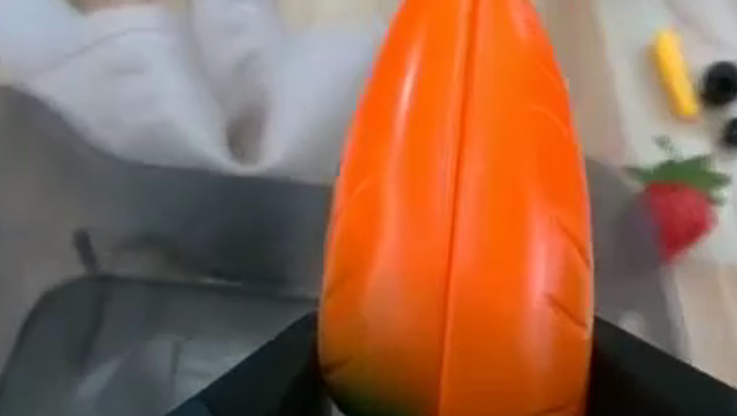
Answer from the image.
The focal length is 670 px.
more distant of the spot at pixel (447,179) / the spot at pixel (154,355): The spot at pixel (154,355).
the tub @ (107,341) depth from viewpoint: 224 mm.
the spot at pixel (148,70) observed depth: 225 mm.
distance camera to the spot at pixel (142,236): 238 mm.
the spot at pixel (95,91) vs the spot at pixel (717,158) farther: The spot at pixel (717,158).
